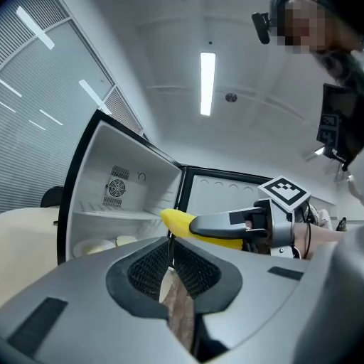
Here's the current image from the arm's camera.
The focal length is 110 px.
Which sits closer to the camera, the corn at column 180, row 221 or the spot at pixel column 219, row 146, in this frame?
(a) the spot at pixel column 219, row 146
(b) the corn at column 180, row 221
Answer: b
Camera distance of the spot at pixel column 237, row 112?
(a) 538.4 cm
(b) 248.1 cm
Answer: b
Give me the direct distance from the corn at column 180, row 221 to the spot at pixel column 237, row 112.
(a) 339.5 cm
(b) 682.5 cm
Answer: a
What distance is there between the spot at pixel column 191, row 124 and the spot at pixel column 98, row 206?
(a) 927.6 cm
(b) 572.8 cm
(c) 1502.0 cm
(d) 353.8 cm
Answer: d
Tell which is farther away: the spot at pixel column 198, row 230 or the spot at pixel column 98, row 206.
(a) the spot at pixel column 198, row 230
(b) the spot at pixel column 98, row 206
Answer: b
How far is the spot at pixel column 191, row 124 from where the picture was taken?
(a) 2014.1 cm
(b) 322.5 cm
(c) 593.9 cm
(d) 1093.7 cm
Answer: b
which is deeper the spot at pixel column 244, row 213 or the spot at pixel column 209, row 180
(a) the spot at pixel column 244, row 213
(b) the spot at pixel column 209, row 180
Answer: b
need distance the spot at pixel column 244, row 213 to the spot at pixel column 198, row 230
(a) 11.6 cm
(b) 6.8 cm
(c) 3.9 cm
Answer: b
